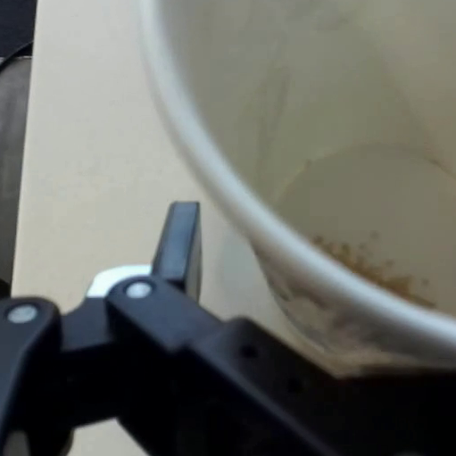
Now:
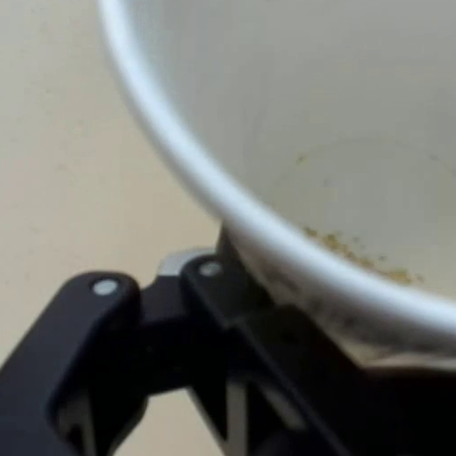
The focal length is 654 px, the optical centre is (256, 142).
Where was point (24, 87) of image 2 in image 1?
[193, 213]
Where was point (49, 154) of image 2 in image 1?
[228, 288]
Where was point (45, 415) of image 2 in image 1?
on the gripper
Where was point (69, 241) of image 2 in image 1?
hidden
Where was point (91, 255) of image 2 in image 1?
hidden
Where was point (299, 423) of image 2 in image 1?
on the gripper
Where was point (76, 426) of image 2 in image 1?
on the gripper
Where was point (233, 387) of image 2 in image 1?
on the gripper
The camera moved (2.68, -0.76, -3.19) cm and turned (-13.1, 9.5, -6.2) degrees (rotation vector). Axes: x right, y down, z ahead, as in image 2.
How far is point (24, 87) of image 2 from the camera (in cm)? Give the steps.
Same point in image 1: (193, 213)
Lens distortion: small
Without the rotation = (193, 213) rotated by (13.1, -9.5, 6.2) degrees = (81, 49)
Shift in x = 81 - 24 = 57 px
Pixels from centre = 81 - 256 = -175 px
Depth = (focal length * move right - pixels from centre * move ahead) / shift = (654 * 2.68 - (-175) * (-3.19)) / 57 = (1752.72 - 558.25) / 57 = 1194.47 / 57 = 21.0 cm
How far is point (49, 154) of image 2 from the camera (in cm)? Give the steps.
Same point in image 1: (228, 288)
Lens distortion: small
Without the rotation = (228, 288) rotated by (13.1, -9.5, 6.2) degrees = (112, 128)
Shift in x = 112 - 49 = 63 px
Pixels from centre = 112 - 256 = -144 px
Depth = (focal length * move right - pixels from centre * move ahead) / shift = (654 * 2.68 - (-144) * (-3.19)) / 63 = (1752.72 - 459.36) / 63 = 1293.36 / 63 = 20.5 cm
